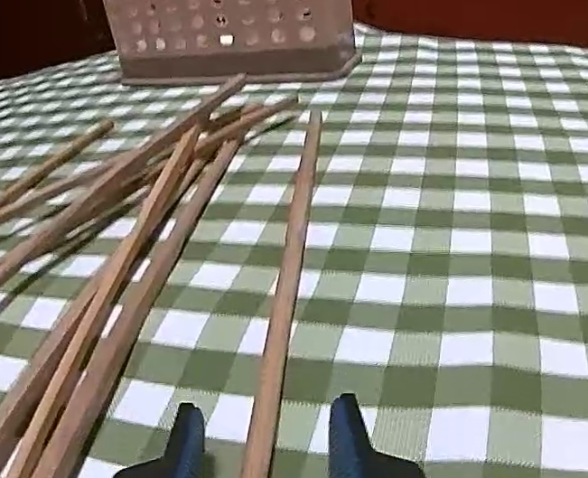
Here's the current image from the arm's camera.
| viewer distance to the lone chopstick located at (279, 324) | 16.1 cm |
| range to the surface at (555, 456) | 11.5 cm |
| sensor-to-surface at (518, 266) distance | 17.7 cm |
